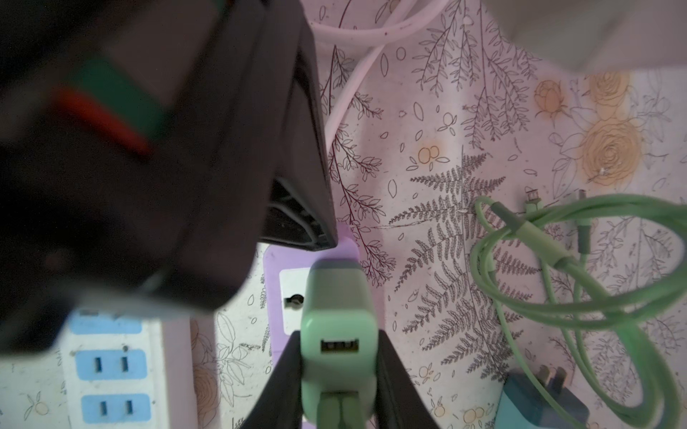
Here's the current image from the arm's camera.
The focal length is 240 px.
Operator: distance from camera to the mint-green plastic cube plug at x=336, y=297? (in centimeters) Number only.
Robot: 8.4
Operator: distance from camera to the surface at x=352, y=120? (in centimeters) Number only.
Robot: 14.2
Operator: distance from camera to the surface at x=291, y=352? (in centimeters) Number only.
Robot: 7.7
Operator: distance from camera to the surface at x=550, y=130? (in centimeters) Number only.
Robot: 15.2
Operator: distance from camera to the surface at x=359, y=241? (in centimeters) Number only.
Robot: 15.3
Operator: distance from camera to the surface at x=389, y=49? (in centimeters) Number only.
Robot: 13.8
